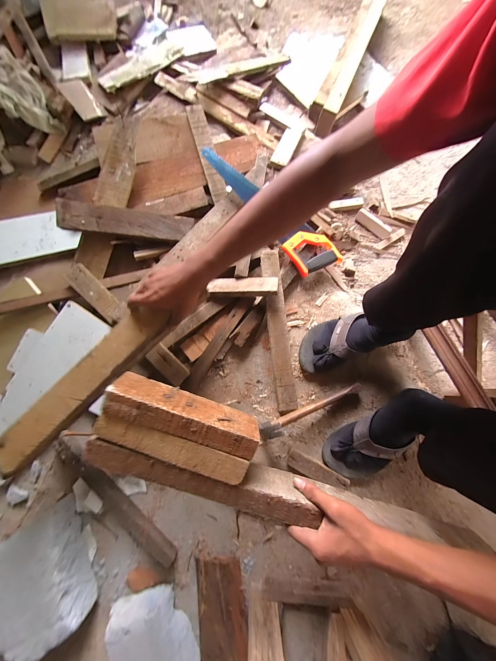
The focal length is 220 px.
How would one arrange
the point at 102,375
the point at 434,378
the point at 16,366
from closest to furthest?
the point at 102,375, the point at 16,366, the point at 434,378

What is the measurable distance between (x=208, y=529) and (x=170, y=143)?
0.98 metres

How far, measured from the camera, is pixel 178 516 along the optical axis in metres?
0.49

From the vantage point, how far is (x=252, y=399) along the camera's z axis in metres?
0.53

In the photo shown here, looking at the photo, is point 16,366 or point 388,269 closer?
point 16,366

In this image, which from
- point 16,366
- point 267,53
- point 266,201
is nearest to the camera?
point 266,201

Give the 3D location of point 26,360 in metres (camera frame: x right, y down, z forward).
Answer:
(-0.501, 0.068, 0.506)

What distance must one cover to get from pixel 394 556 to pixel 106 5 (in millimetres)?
1516

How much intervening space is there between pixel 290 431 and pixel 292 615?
34.3 cm

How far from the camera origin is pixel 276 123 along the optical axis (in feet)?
2.42

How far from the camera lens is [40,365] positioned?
0.50 m

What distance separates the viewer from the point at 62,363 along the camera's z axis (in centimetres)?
49.6

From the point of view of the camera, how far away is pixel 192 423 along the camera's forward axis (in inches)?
11.48

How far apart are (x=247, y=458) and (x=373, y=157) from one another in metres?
0.39

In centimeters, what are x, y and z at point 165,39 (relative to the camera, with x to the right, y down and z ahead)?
(-27.3, -96.5, 74.2)

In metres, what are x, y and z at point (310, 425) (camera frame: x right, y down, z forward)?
(0.146, 0.221, 0.522)

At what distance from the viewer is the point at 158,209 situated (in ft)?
1.93

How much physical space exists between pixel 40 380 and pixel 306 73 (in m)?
1.28

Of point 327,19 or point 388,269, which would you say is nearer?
point 388,269

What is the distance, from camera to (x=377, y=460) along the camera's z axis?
46.5 cm

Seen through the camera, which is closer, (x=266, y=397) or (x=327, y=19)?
(x=266, y=397)

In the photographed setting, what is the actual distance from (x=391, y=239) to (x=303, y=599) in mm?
867

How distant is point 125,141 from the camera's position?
571 millimetres
